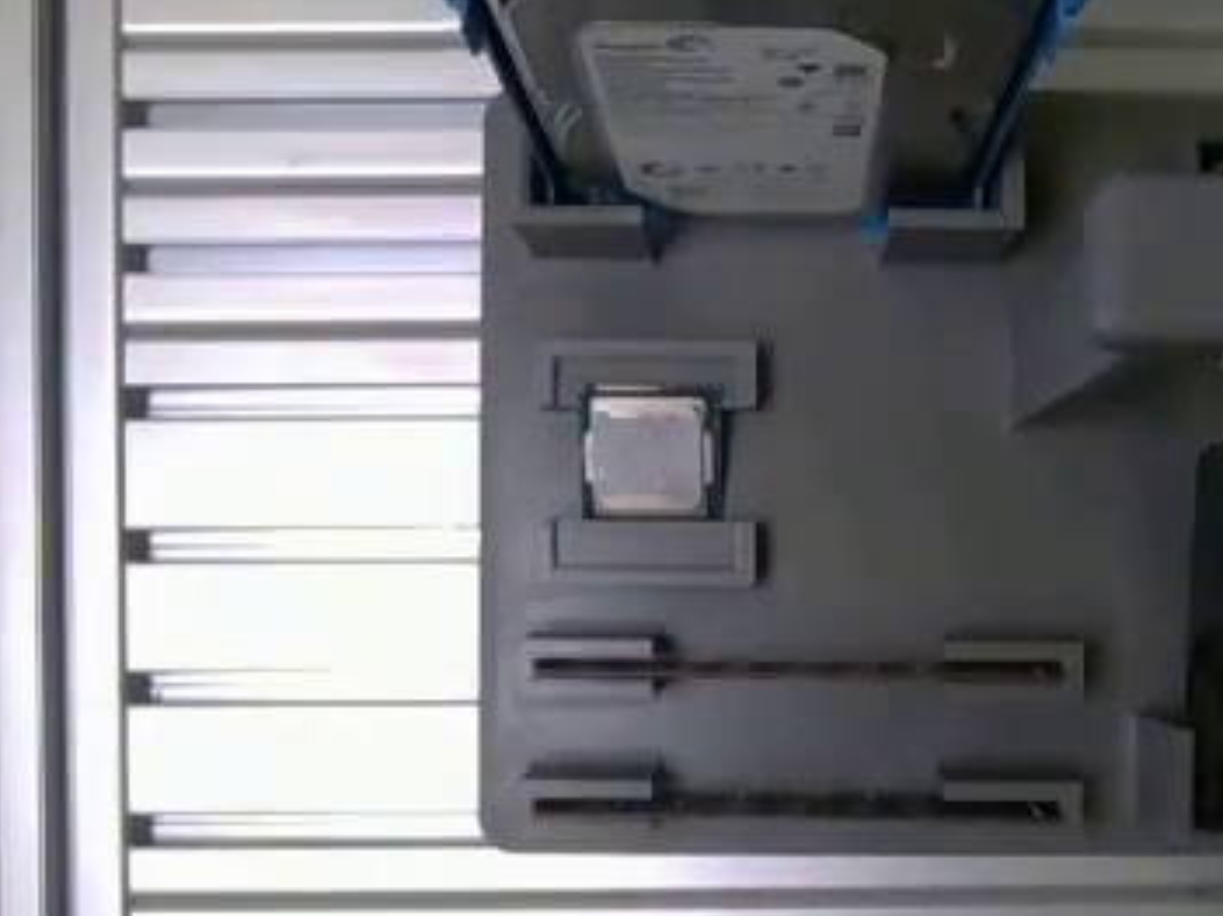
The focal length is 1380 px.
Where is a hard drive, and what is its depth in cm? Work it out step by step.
Position in the image: (750, 29)
Opposite edges: (459, 4), (1054, 36)
Span in the image = √((1054 - 459)² + (36 - 4)²) = 596 px
Physical span ≈ 10.8 cm
Distance = focal length · physical span / span in the image = 1380 · 10.8 / 596 = 25.0 cm
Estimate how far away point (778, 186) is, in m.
0.337
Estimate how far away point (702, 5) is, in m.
0.242
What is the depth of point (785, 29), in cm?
25.1
